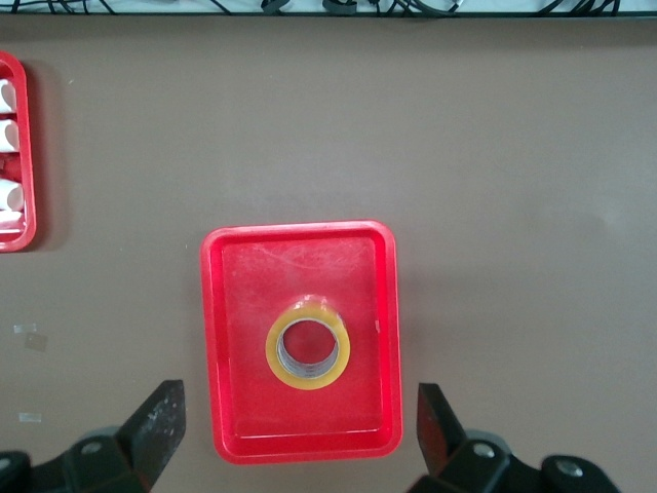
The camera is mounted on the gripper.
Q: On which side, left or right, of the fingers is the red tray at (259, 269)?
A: I'd say left.
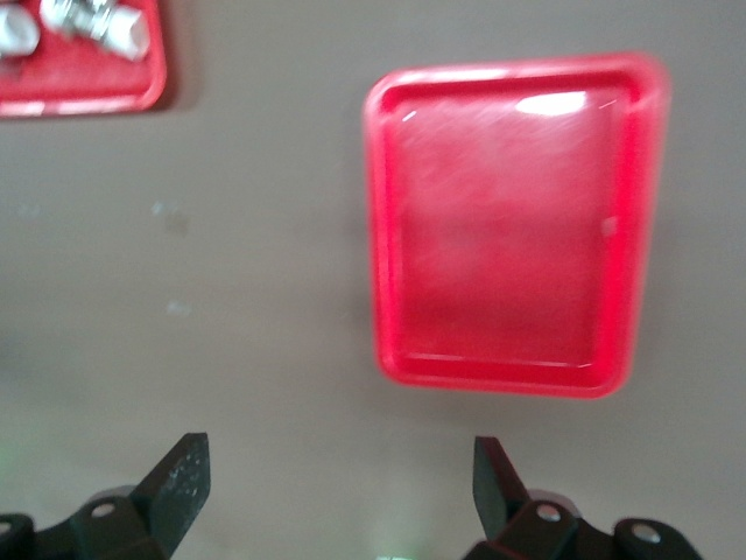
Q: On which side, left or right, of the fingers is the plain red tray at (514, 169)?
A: I'd say right.
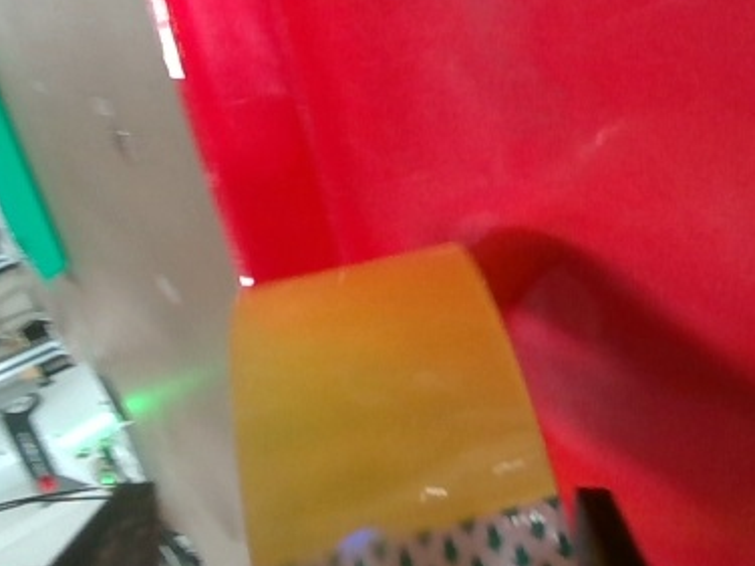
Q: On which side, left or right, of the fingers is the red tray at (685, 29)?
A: I'd say right.
